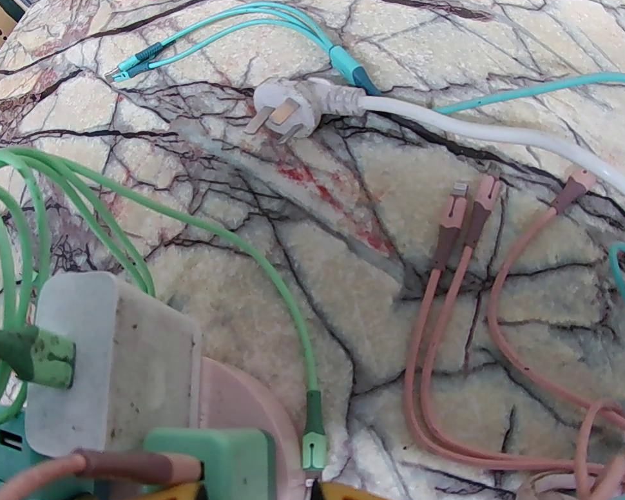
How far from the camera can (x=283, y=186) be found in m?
0.20

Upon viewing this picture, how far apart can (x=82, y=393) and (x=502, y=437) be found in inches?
5.69

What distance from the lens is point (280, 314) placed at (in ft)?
0.59

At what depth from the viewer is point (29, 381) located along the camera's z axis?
0.08 m

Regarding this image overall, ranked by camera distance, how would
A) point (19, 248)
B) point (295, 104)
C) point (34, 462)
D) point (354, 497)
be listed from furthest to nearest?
point (19, 248), point (295, 104), point (34, 462), point (354, 497)

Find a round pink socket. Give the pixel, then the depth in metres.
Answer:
(242,399), 0.136 metres

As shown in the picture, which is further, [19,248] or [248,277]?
[19,248]

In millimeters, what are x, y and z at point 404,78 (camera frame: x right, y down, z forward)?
(48, -85, 201)

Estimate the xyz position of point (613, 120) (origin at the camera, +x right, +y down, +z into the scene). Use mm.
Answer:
(152, -63, 164)

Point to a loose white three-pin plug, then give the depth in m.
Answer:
(284, 108), 0.181 m

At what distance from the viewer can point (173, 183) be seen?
218 mm

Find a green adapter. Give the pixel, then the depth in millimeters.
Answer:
(219,462), 93 millimeters

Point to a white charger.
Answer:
[106,363]

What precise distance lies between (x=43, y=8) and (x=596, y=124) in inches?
21.21

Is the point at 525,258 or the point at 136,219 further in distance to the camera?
the point at 136,219

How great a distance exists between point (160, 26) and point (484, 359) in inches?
11.64

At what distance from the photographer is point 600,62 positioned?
6.86 inches

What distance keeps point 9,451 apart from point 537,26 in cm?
30.8

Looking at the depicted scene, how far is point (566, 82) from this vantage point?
0.18 m

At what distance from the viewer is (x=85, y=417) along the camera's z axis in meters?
0.09

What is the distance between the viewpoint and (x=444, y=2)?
0.693 ft
